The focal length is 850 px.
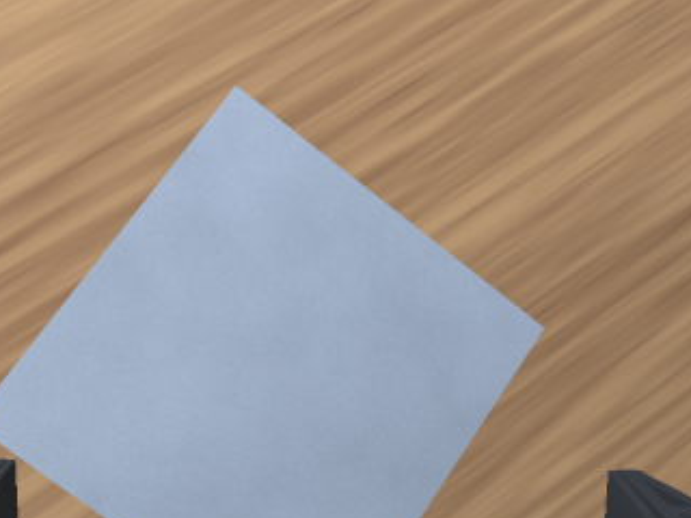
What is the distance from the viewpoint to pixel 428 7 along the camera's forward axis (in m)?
0.221

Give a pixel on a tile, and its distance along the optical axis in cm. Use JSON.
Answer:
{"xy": [264, 372], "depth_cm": 19.8}

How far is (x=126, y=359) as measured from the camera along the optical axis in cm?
19.0

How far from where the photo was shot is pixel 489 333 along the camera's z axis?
8.40 inches

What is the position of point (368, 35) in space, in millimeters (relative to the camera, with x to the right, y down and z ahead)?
(6, -57, 216)

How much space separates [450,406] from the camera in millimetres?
209

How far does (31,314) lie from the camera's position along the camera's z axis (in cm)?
19.0

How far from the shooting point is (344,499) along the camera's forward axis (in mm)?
201

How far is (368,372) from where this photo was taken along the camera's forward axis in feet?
0.672

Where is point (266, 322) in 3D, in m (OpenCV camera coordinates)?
(-0.019, 0.015, 0.199)

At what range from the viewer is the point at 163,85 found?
0.661ft
